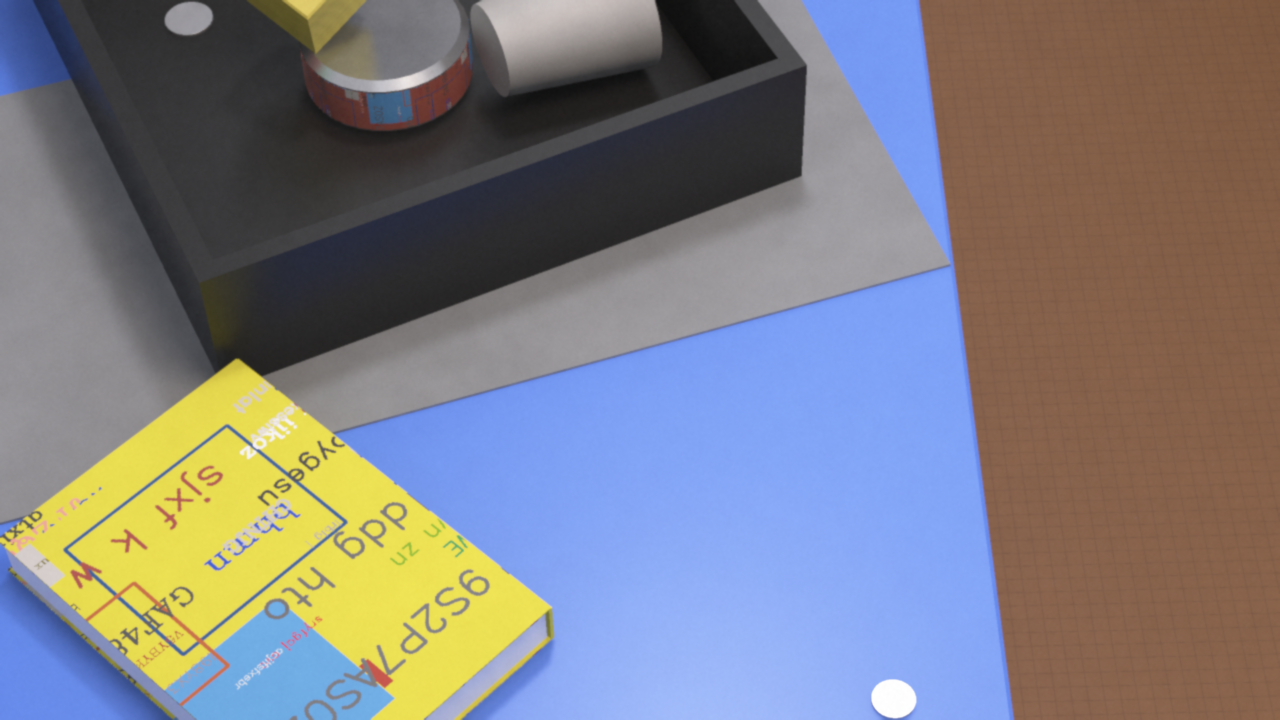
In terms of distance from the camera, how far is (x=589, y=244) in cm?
118.5

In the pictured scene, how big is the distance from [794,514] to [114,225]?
14.44 inches

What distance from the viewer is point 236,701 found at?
1009mm

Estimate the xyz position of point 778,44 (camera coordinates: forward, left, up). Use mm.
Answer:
(1173, -65, 148)

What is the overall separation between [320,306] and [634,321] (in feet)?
0.480

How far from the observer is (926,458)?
1.113 meters

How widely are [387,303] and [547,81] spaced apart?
0.496 feet

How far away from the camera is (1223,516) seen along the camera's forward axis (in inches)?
77.65

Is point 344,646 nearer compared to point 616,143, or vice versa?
point 344,646

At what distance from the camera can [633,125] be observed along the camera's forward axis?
1.141m

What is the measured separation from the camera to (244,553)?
1.055 metres

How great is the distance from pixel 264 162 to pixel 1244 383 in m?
1.080

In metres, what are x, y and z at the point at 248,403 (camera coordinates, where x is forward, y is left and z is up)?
(1.107, 0.174, -0.019)

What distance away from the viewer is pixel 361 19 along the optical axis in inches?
48.92

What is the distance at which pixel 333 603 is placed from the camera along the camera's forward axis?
103.8cm

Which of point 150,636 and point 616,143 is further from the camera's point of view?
point 616,143

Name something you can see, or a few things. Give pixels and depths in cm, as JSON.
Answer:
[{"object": "coin", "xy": [893, 699], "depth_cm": 103.1}, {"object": "cup", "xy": [563, 40], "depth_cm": 121.1}]
